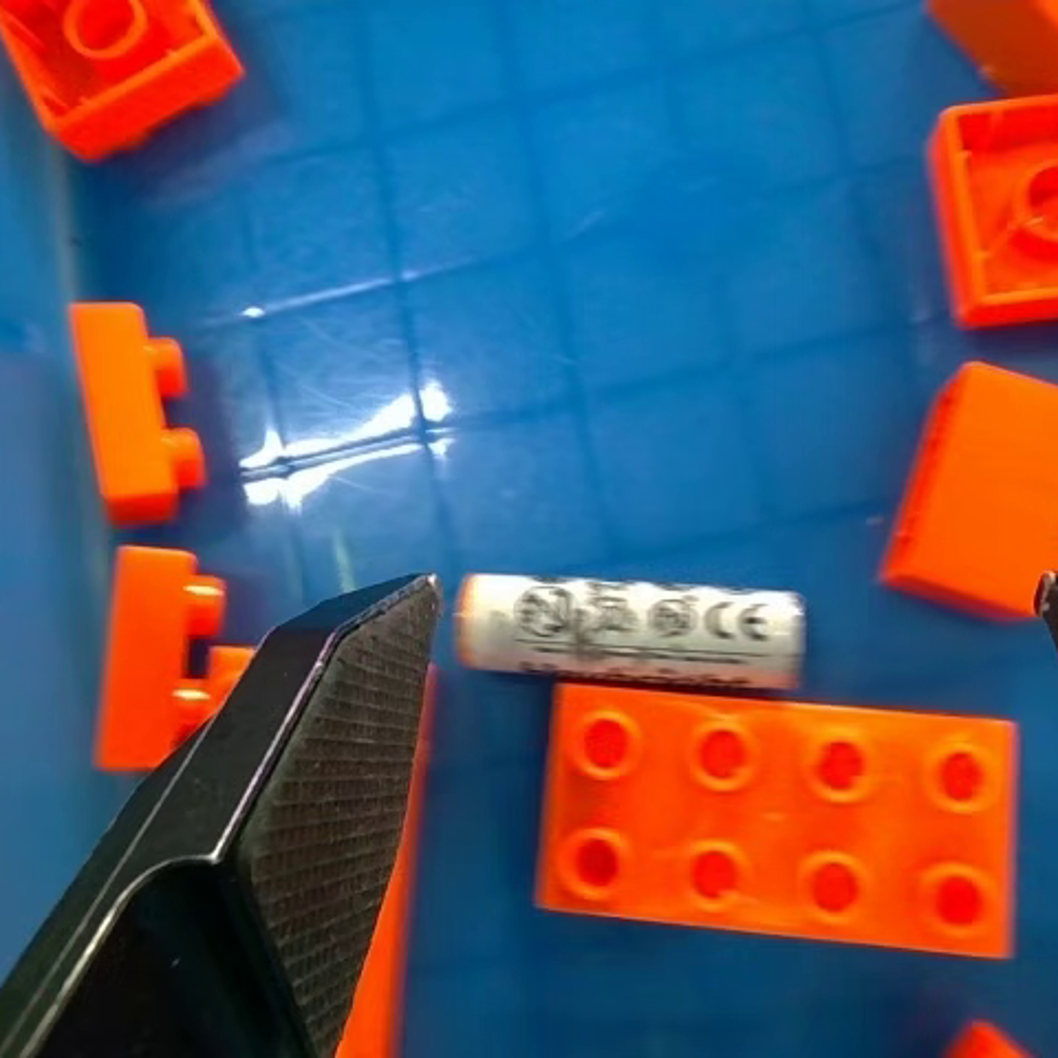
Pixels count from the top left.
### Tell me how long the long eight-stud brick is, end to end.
~6 centimetres

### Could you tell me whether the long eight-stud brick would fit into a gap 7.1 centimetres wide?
Yes

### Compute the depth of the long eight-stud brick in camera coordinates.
~11 centimetres

